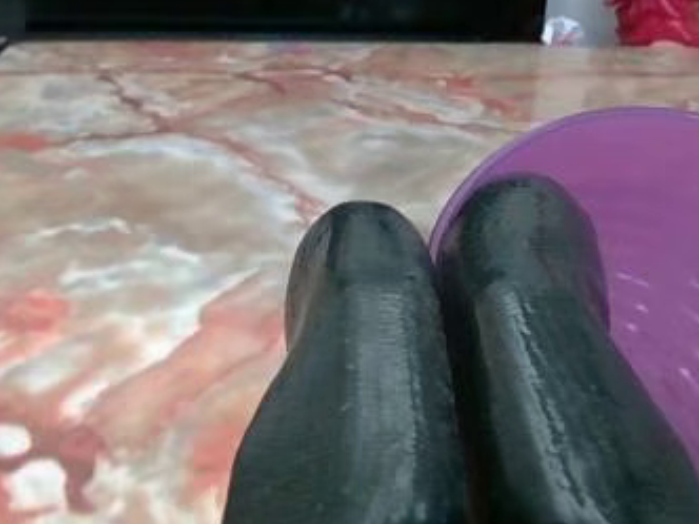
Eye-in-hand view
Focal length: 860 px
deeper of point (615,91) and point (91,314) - Point (615,91)
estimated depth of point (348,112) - 0.773 metres
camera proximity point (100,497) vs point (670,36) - Point (100,497)
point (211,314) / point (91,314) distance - 0.061 metres
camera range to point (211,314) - 0.447 metres
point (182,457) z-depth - 0.349 metres
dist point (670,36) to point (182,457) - 1.302 metres
